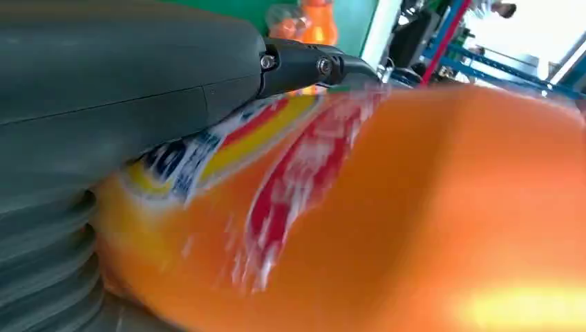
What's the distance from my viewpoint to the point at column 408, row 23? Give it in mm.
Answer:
952mm
